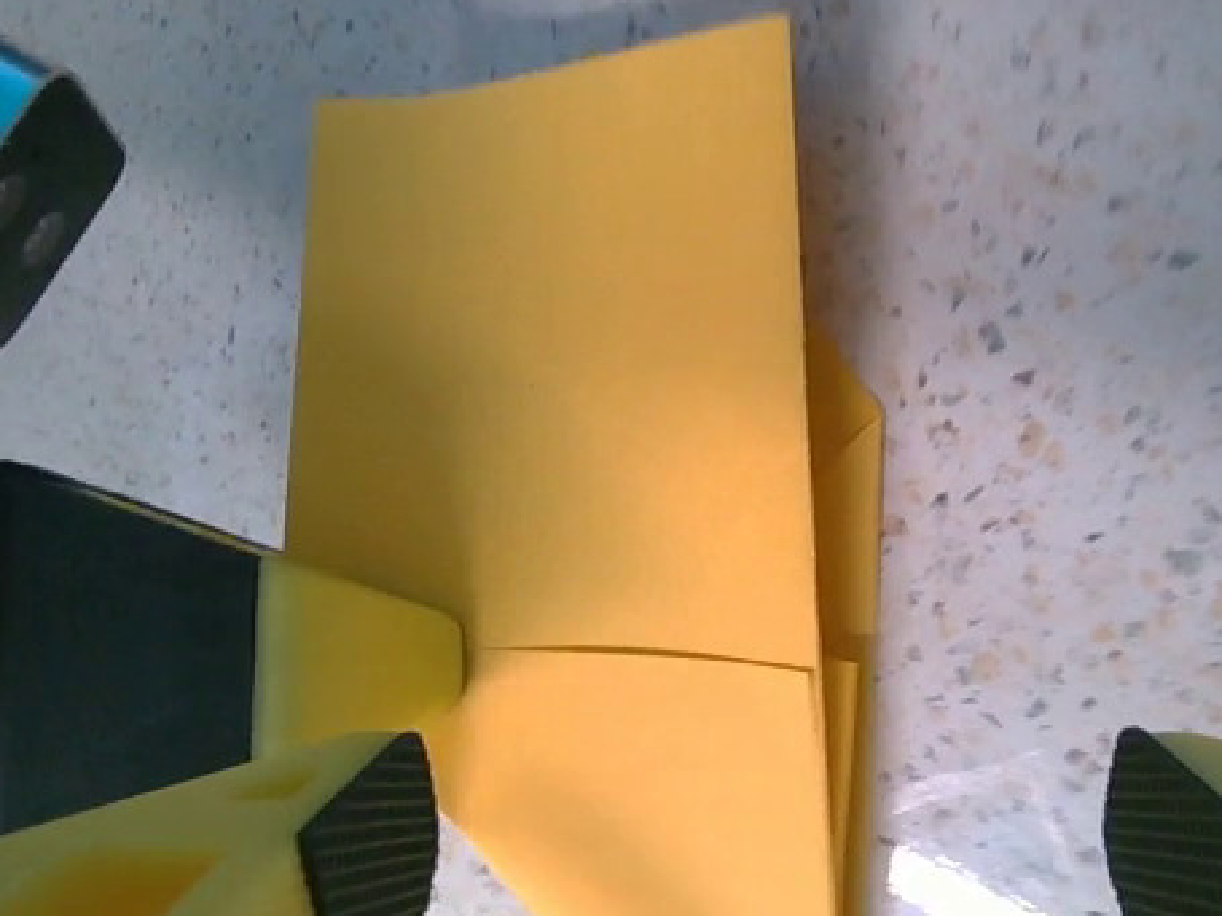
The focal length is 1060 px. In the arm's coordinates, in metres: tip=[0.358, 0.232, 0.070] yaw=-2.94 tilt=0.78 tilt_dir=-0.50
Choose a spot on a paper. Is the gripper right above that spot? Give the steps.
Paper: at (565, 444)
Going straight down, the gripper lands at: (1064, 644)
Offset right in the image ≈ -0.076 m
Offset up in the image ≈ 0.028 m
Image right, in the arm's axes = (cos(yaw), sin(yaw)) = (cos(-2.94), sin(-2.94)) = (-0.980, -0.200)
Image up, in the arm's axes = (-sin(yaw), cos(yaw)) = (0.200, -0.980)
Move = offset right · image right + offset up · image up = -0.076 · (-0.980, -0.200) + 0.028 · (0.200, -0.980) = (0.080, -0.012) m
Target = tip + move = (0.358, 0.232) + (0.080, -0.012) = (0.438, 0.220) m
Length of the move = √(0.080² + (-0.012)²) = 0.081 m
Lined up (within 0.02 m)? 0.081 ≥ 0.02, so no
